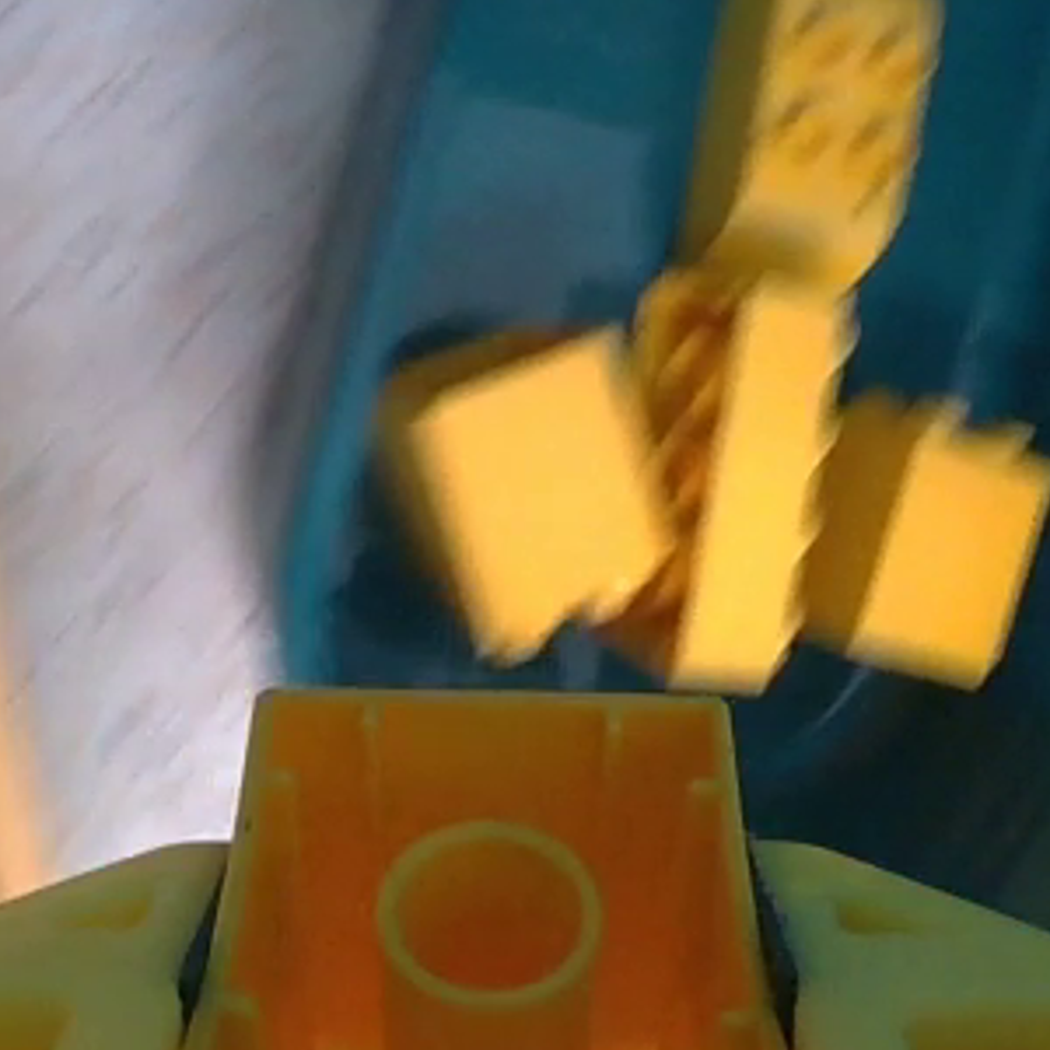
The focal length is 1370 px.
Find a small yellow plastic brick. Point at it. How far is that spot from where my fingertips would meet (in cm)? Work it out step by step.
Where the fingertips would meet: at (487, 922), depth: about 9.3 cm
Small yellow plastic brick: at (831, 22), depth: about 22.9 cm
Ahead = object depth - fingertip depth = 22.9 - 9.3 = 13.6 cm
Right of the fingertips: about 6.0 cm
Down from the fingertips: about -10.1 cm
Straight-line distance = sqrt(ahead^2 + right^2 + down^2) = sqrt(13.6^2 + 6.0^2 + (-10.1)^2) = 18.0 cm
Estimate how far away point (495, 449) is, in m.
0.200
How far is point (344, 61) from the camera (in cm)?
21.9
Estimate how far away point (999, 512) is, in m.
0.240
